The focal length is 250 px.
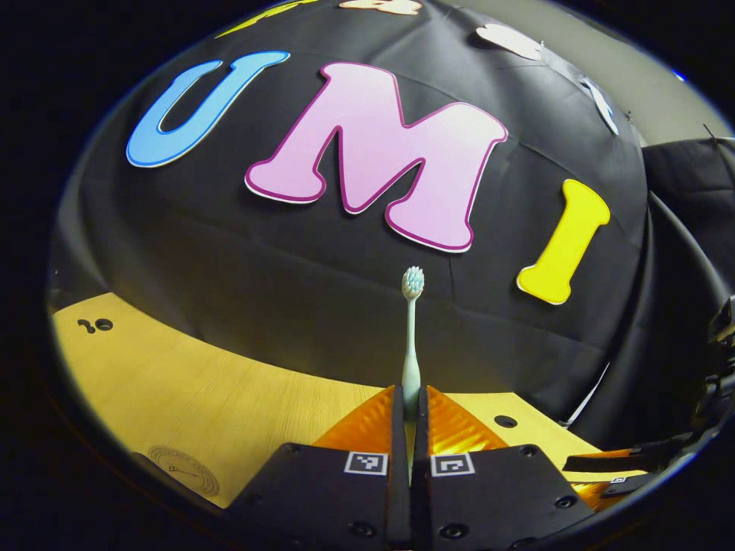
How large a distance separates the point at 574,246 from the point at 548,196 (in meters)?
0.143

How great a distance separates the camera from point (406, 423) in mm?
105

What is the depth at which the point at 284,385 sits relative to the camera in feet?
1.182

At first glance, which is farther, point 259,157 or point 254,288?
point 254,288

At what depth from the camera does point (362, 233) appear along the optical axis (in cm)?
35.8

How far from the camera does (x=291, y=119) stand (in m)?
0.290

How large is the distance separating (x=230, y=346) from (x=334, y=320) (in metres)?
0.221

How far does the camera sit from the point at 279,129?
293 mm

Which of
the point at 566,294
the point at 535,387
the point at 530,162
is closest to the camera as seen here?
the point at 530,162

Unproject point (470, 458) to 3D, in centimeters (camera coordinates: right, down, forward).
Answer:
(2.9, 6.7, 5.2)

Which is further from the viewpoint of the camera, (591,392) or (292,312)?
(591,392)

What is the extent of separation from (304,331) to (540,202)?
51.2 centimetres

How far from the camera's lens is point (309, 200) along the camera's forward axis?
13.03 inches

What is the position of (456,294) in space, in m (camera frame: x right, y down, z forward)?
(0.152, 0.036, 0.398)

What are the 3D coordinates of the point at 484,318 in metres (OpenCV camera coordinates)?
(0.216, 0.092, 0.413)

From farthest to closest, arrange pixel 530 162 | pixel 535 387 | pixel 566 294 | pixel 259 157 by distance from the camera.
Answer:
pixel 535 387, pixel 566 294, pixel 530 162, pixel 259 157

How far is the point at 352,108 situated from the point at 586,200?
0.522 meters

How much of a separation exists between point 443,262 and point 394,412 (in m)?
0.321

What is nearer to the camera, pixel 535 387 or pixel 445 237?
pixel 445 237

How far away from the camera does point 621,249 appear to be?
0.390 metres

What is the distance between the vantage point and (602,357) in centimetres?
44.9

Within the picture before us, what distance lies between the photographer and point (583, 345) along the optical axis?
1.461ft

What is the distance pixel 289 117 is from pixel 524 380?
77.8cm
